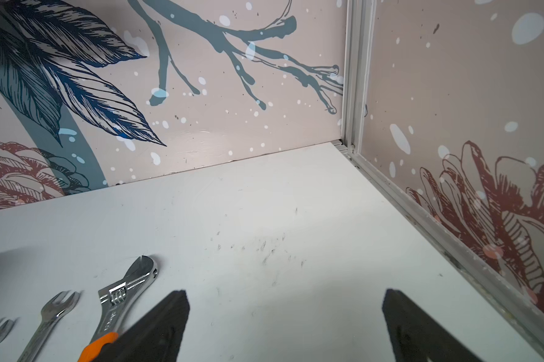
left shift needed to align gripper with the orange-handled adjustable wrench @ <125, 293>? Yep
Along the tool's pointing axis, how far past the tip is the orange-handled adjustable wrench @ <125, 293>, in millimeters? The orange-handled adjustable wrench @ <125, 293>: 86 millimeters.
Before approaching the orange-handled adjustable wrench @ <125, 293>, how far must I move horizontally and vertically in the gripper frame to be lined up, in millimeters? Move 170 millimeters left and 112 millimeters down.
